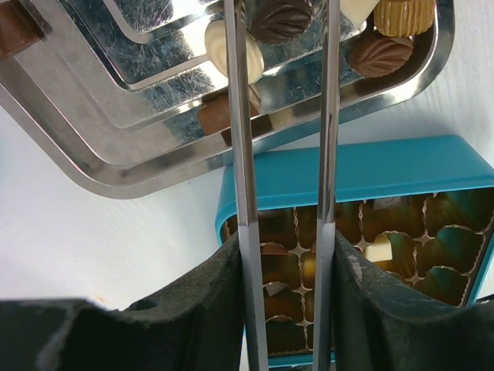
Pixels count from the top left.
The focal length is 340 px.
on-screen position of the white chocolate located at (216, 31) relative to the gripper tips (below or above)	above
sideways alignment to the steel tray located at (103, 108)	left by 11.6 cm
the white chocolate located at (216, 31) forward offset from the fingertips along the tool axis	10.1 cm
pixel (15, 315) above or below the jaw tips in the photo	below
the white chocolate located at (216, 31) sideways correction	left by 3.8 cm
